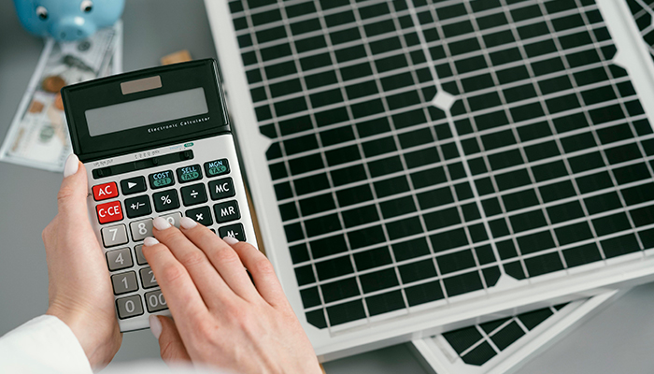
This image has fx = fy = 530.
1. Teleop here, how wide is the calculator keypad seen at (165, 211) so I can set the jaws (cm)?
10.5 cm.
2. I'm wondering whether the calculator is less wide than 5 cm.
No.
3. the depth at the calculator (cm)?
37.7 cm.
4. Compare the calculator with the calculator display screen and say which is bigger.
The calculator.
